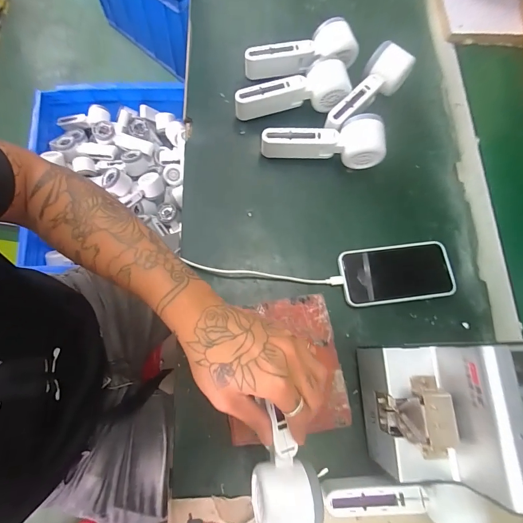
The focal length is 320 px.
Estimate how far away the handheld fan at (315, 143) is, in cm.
45.5
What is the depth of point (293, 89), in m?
0.445
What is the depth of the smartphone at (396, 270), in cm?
42.8
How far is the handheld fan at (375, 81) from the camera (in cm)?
47.1
